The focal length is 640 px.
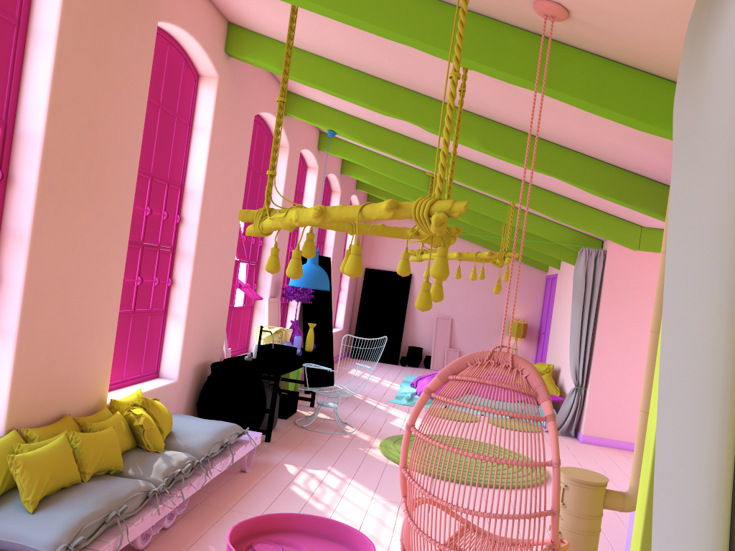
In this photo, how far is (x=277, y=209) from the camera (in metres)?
4.37

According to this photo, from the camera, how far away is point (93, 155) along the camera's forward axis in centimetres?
418

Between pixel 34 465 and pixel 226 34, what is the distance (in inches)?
168

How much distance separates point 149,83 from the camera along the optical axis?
4.76 meters

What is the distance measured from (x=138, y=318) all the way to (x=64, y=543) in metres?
2.67

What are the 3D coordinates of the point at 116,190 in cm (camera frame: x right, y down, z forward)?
(-178, -65, 451)

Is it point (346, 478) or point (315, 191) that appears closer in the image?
point (346, 478)

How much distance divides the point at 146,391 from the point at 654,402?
412cm

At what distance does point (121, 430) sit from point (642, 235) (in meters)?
5.96

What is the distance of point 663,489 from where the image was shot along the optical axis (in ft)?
4.68

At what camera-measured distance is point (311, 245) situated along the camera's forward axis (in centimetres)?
428

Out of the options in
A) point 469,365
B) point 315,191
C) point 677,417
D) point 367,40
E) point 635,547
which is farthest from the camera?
point 315,191

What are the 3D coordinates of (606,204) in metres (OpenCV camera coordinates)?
(2.66, -0.87, 7.06)

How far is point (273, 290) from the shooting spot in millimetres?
8663

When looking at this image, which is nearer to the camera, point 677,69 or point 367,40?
point 677,69

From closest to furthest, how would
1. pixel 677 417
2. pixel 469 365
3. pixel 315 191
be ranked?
pixel 677 417
pixel 469 365
pixel 315 191

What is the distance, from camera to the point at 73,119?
392 centimetres

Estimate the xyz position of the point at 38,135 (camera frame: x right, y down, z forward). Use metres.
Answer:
(-1.91, -0.86, 3.69)

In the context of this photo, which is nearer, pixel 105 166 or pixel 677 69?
pixel 677 69

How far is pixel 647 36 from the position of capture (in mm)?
3170

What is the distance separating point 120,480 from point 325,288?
426cm

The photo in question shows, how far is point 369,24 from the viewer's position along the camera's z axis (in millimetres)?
3783

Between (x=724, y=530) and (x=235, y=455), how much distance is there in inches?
178
